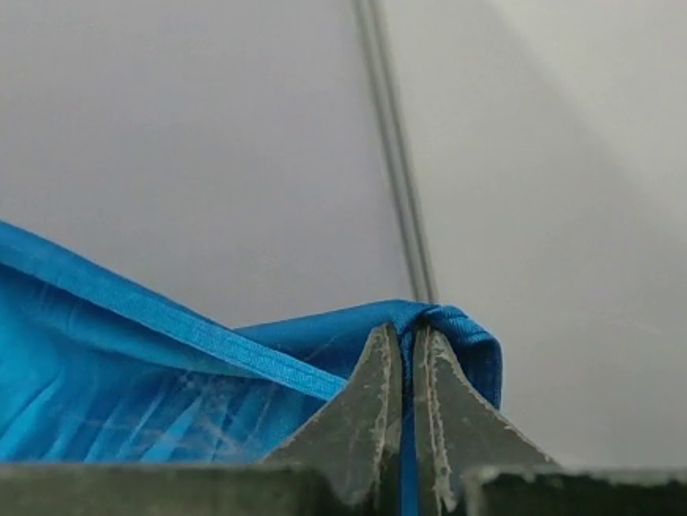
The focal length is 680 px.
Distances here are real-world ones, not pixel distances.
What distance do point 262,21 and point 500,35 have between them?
0.315 m

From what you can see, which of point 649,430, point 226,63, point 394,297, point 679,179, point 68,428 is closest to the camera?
point 68,428

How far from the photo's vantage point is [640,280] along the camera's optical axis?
735mm

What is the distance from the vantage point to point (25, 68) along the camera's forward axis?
30.27 inches

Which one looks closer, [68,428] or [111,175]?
[68,428]

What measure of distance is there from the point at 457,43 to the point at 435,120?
0.381 feet

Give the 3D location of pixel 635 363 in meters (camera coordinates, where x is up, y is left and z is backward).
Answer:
(-0.125, -0.347, -0.773)

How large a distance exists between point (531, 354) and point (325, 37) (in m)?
0.527

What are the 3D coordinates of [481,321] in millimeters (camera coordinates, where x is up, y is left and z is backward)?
(-93, -206, -991)

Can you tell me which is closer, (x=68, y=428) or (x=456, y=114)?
(x=68, y=428)

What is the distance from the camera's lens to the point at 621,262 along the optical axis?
75.1 centimetres

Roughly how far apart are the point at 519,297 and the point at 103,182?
54.1cm

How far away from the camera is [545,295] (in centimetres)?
86.7

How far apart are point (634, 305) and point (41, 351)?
0.618 meters

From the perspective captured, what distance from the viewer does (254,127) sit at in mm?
917

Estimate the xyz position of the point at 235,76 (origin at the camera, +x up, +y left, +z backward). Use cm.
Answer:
(23.2, 13.5, -89.6)

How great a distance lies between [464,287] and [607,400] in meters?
0.269

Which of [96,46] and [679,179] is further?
[96,46]

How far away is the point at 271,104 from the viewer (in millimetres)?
929

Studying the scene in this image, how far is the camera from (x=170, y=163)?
0.864 metres

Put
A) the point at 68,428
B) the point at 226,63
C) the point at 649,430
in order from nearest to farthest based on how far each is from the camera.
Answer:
the point at 68,428
the point at 649,430
the point at 226,63

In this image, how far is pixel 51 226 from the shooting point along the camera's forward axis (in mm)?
797

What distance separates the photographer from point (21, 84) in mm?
768
